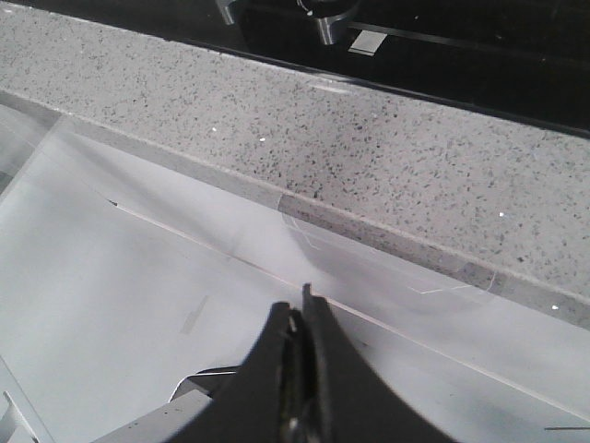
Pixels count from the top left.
Point (x=42, y=23) to the counter at (x=388, y=149), how far, in cm?
33.7 cm
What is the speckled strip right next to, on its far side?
It is next to a glossy black surface.
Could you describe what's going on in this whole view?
A pale speckled stone-like surface runs diagonally across the view, with a glossy black surface and dark knob-like parts behind it. Below are smooth whitish-grey surfaces, and a blurry dark pointed shape, probably part of the gripper, pokes up from the bottom edge.
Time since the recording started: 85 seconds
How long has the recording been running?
It has been running for 85 seconds.
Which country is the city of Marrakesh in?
Morocco
How far into the scene is point (x=490, y=177), counting from the camera, in cm?
24.6 cm
